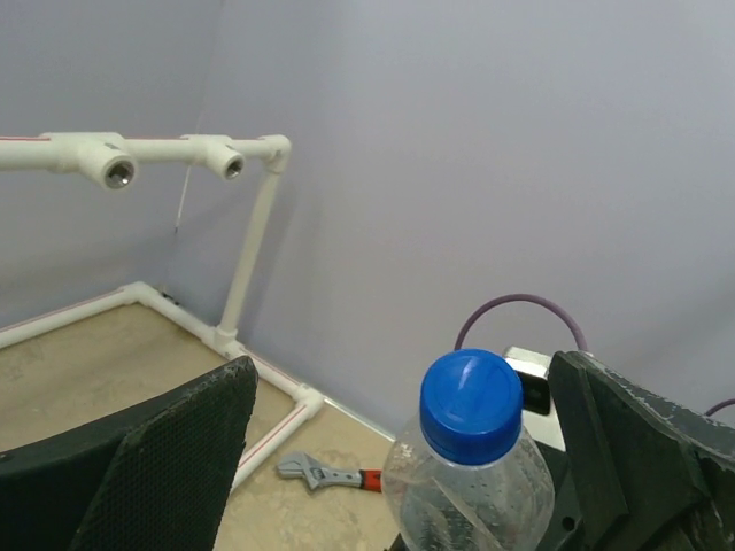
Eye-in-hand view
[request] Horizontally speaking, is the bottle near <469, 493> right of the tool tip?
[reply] Yes.
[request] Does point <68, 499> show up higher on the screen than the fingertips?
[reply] No.
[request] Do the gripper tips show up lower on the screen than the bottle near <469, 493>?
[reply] No.
